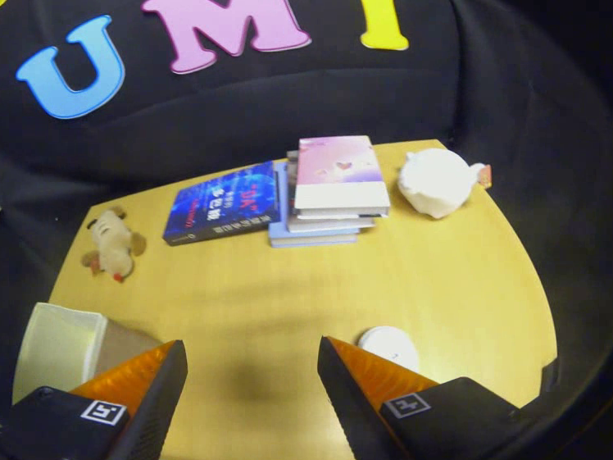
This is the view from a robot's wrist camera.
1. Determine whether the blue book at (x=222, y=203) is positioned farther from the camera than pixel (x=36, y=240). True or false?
false
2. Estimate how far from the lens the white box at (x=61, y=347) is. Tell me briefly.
About 0.282m from the camera.
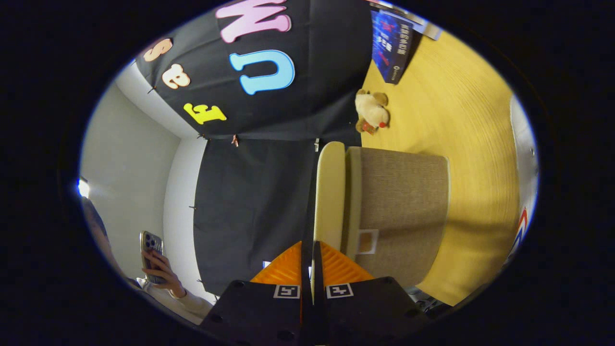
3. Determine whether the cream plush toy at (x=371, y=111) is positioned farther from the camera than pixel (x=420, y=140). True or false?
true
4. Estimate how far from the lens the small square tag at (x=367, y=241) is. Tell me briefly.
About 0.138m from the camera.
